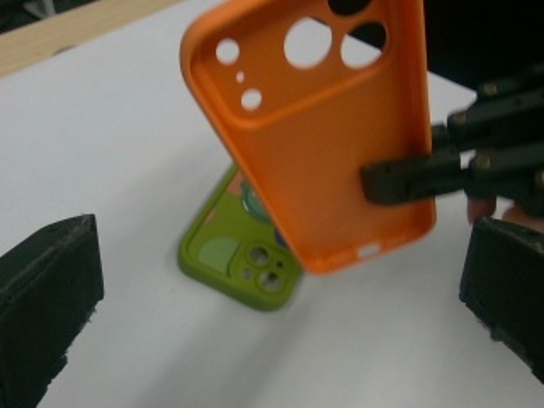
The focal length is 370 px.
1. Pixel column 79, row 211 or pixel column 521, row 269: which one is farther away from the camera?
pixel column 79, row 211
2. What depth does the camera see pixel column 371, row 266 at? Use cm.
about 26.2 cm
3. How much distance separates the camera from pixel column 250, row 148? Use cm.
about 14.8 cm
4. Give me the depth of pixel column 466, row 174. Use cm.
about 16.0 cm
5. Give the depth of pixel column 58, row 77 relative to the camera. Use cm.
about 31.7 cm
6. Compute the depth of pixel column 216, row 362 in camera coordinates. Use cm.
about 20.0 cm
